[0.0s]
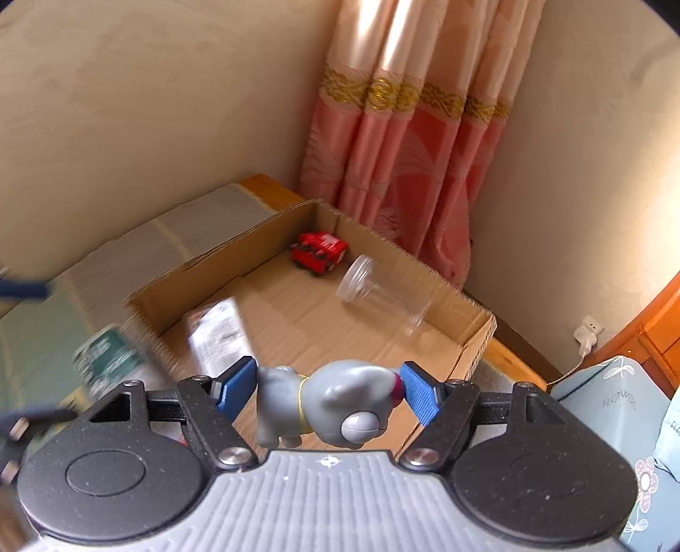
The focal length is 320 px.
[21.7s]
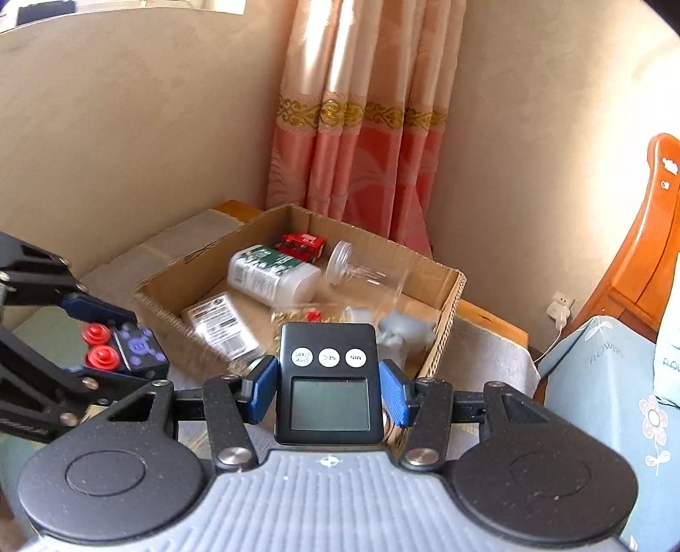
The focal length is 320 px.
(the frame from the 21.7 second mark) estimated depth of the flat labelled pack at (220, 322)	11.8 in
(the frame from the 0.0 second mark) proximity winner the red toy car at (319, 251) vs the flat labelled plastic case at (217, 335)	the flat labelled plastic case
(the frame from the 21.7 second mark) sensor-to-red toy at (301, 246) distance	15.4 in
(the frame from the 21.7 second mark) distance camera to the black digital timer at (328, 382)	4.8 in
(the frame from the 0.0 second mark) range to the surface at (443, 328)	13.5 in
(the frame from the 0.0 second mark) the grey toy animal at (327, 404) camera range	4.3 in
